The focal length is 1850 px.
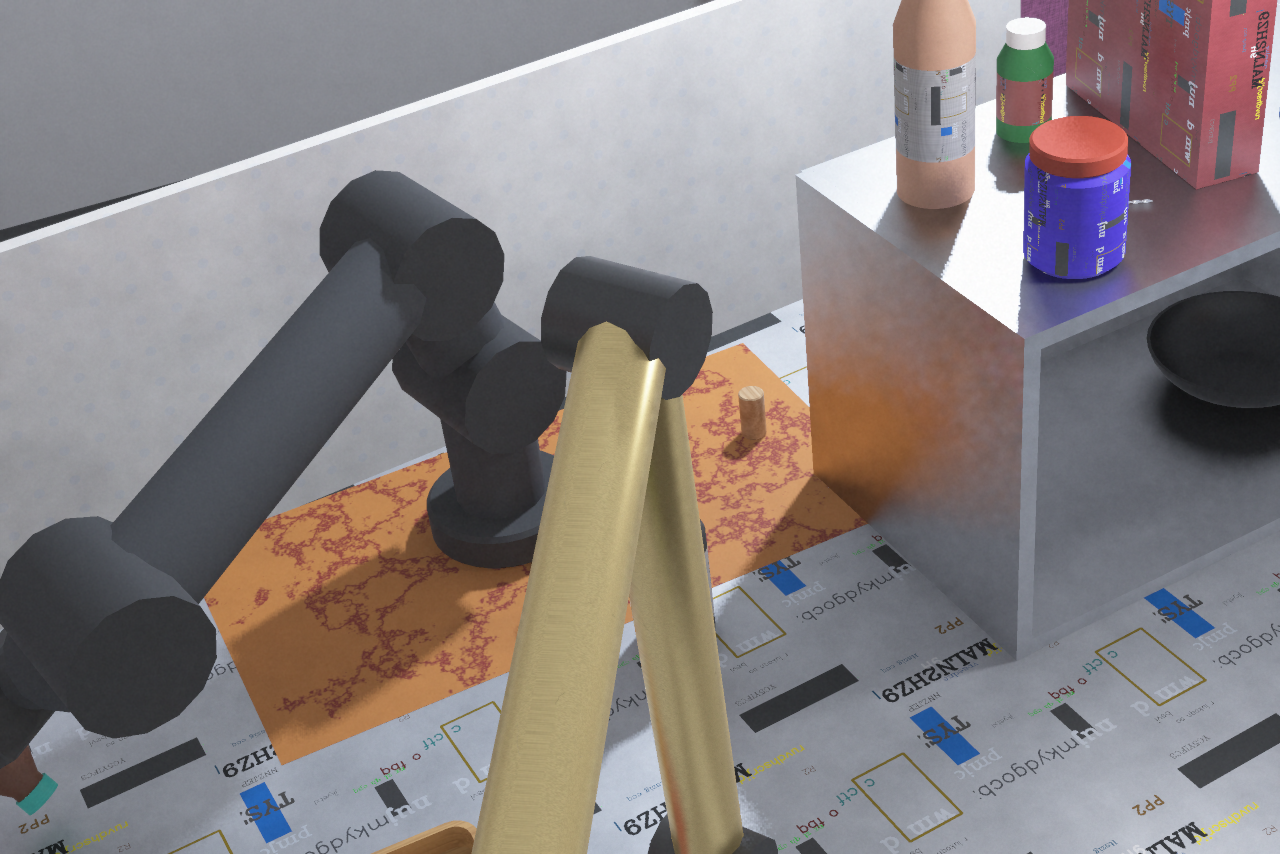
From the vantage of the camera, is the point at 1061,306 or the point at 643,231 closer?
the point at 1061,306

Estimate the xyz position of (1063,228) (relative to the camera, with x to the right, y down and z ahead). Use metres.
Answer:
(0.293, -0.137, 1.280)

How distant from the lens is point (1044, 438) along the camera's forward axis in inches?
64.15

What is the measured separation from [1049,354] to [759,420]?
28.2cm

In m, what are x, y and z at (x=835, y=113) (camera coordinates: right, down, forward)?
(0.234, -0.375, 2.212)

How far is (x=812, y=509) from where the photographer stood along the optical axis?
1607 millimetres

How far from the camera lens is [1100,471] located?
1.58 metres

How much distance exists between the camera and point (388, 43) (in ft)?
13.93

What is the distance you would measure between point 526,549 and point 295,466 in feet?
1.09

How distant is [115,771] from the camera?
4.722 ft

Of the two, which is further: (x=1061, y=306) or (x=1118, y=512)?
(x=1118, y=512)

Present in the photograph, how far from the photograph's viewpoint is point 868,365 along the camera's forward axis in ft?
4.84

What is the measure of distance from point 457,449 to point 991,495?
1.484 feet

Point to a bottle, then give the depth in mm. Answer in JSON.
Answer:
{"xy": [1023, 81], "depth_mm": 1441}

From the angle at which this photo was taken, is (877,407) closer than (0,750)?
No

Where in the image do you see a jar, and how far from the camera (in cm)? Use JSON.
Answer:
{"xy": [1076, 197], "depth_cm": 126.2}

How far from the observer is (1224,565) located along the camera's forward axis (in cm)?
149.7

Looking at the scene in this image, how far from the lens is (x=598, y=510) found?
0.82m

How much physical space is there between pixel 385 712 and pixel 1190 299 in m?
0.83
